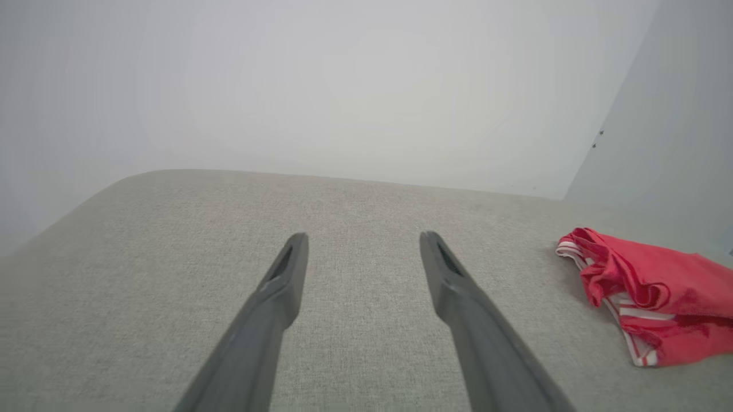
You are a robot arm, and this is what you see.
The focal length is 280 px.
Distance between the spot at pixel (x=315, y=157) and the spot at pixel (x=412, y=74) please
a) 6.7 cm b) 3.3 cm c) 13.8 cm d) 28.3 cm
d
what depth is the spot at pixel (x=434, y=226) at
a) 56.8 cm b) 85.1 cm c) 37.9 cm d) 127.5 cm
c
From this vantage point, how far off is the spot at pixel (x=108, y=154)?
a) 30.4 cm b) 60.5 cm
b
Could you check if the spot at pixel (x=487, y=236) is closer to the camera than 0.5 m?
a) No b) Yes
b
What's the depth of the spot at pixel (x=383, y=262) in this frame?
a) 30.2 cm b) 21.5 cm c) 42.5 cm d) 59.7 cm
a
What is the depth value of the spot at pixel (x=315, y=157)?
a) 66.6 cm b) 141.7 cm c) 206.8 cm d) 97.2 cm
a
